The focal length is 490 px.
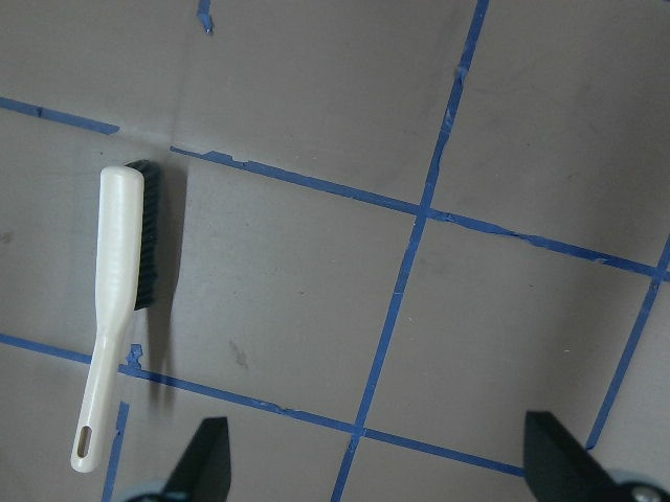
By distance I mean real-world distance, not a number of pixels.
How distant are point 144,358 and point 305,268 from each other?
0.643ft

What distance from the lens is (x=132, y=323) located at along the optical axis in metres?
0.51

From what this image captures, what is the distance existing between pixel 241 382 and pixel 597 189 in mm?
405

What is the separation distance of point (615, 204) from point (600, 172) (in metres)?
0.04

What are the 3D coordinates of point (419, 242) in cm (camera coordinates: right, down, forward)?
(8.2, -1.0, 48.0)

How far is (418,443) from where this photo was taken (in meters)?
0.52

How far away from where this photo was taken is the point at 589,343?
494 millimetres

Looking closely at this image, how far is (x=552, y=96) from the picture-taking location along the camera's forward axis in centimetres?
45.1

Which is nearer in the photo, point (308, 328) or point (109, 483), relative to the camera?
point (308, 328)

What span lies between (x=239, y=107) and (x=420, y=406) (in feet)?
1.16

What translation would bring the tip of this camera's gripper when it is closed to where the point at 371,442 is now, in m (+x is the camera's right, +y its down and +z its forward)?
(0.025, 0.147, 0.361)

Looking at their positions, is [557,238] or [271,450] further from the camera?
[271,450]

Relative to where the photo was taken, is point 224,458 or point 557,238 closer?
point 224,458

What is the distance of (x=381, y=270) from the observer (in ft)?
1.60

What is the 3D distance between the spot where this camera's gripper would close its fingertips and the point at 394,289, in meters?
0.33

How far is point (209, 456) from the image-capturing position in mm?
125

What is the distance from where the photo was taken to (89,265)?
0.49m

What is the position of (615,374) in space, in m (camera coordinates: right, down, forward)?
(0.287, 0.126, 0.499)

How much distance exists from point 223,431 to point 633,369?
1.625 ft

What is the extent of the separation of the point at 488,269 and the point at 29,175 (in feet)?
1.52

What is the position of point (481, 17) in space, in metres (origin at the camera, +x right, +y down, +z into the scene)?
(0.131, -0.214, 0.440)

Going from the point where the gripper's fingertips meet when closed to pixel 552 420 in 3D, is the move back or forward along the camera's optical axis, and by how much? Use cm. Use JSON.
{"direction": "back", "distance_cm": 2.3}

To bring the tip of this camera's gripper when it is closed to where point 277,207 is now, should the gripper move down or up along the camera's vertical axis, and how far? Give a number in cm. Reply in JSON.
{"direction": "up", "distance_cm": 10.2}

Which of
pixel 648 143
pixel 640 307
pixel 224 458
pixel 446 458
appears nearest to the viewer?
pixel 224 458

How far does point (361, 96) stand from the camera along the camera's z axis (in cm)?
45.7

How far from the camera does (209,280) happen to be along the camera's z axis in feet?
1.62

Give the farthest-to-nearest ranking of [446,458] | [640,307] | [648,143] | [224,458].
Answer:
[446,458] > [640,307] > [648,143] > [224,458]
